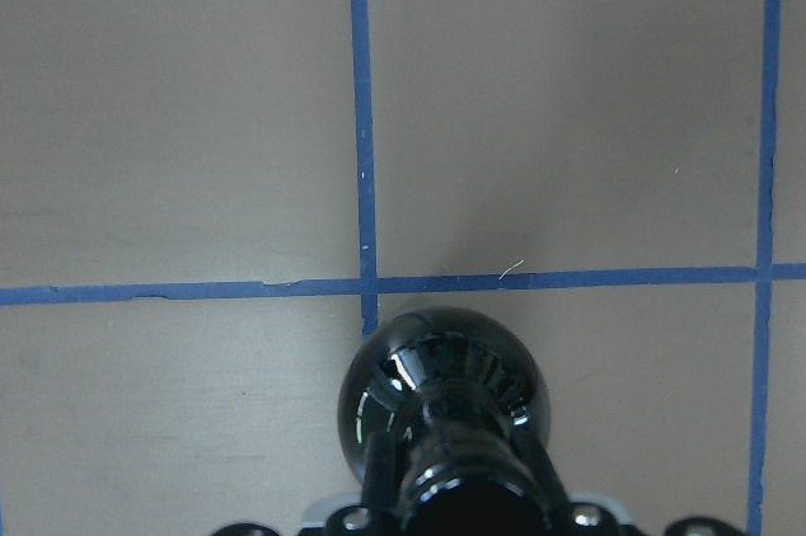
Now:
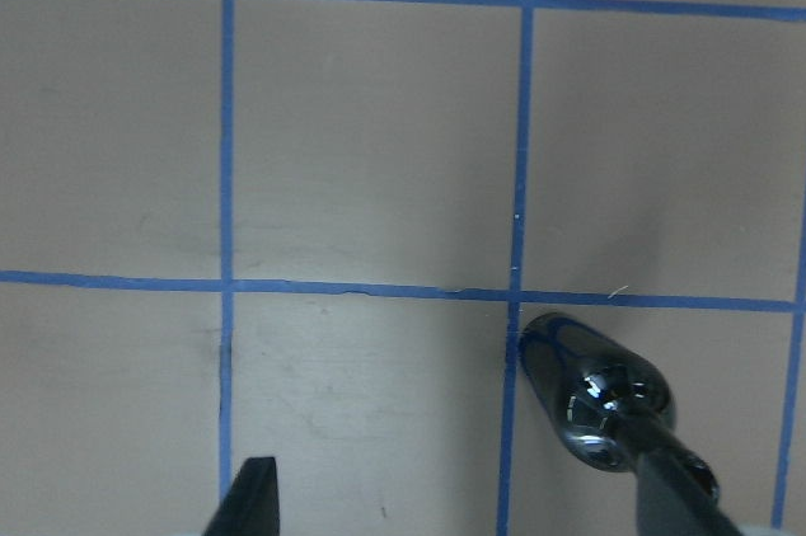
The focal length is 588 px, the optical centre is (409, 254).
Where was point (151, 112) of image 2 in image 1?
out of view
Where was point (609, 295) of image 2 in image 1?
[499, 275]
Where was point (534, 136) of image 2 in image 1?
[376, 61]
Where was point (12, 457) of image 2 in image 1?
out of view
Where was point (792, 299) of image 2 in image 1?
[753, 263]
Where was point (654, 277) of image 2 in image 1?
[559, 247]
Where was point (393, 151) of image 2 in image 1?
[181, 96]
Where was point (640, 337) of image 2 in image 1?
[546, 330]
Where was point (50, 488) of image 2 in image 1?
out of view
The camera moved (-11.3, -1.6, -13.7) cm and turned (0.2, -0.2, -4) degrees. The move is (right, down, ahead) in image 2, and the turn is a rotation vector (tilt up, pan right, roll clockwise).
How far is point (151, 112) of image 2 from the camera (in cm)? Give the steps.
Match in image 1: out of view, so can't triangulate
Depth by eye ≈ 48.0 cm
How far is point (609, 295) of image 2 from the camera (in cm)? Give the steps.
Match in image 1: (499, 275)
Lens distortion: small
Corrected for the turn = (499, 275) rotated by (-0.2, 0.2, 4) degrees = (499, 283)
Shift in x = 499 - 609 = -110 px
Pixels from centre = 499 - 409 = 90 px
Depth = (focal length * move right - pixels from centre * move ahead) / shift = (588 * (-11.3) - 90 * (-13.7)) / (-110) = (-6644.4 - (-1233)) / (-110) = -5411.4 / (-110) = 49.2 cm
